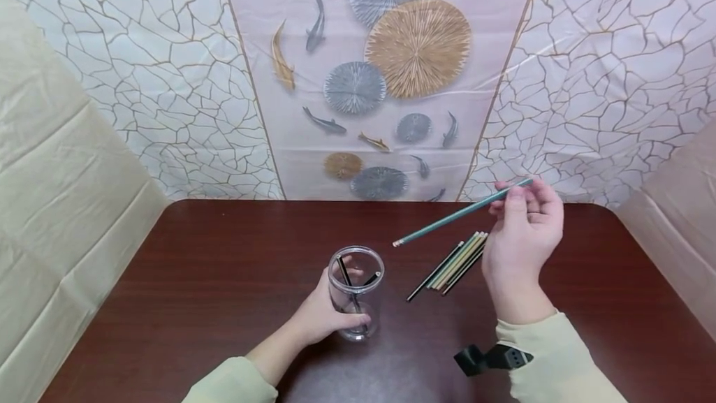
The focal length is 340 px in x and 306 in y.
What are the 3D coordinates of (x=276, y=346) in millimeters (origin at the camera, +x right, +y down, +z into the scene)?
(-101, 199, 427)

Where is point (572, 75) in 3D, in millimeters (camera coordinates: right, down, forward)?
(337, -218, 521)

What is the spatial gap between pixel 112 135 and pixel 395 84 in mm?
509

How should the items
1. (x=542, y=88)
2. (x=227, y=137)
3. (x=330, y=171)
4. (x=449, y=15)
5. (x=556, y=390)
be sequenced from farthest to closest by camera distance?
1. (x=330, y=171)
2. (x=227, y=137)
3. (x=542, y=88)
4. (x=449, y=15)
5. (x=556, y=390)

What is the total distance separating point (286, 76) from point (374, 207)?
39.3 centimetres

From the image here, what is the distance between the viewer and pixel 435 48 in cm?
47.8

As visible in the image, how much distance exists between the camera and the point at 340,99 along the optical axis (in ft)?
1.795

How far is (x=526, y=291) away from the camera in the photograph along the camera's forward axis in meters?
0.335

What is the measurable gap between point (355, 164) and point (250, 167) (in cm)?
21.6

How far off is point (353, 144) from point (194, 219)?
1.351 ft

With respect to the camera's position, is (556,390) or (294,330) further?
(294,330)

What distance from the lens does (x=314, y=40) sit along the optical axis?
0.467m

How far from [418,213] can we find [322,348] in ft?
1.252

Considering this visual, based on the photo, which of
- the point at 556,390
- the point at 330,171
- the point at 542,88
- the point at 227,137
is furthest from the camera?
the point at 330,171

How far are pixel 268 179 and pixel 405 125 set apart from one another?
0.320 metres

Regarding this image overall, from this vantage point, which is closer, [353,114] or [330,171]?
[353,114]

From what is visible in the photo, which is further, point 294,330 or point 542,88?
point 542,88

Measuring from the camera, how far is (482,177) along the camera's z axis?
693mm

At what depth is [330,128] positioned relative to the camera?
1.955 ft

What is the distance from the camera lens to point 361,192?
0.749 meters

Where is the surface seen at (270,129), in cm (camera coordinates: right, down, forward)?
(-16.0, -14.7, 61.3)

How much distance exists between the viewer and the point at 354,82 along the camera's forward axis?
1.714 feet

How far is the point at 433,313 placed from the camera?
0.576 m
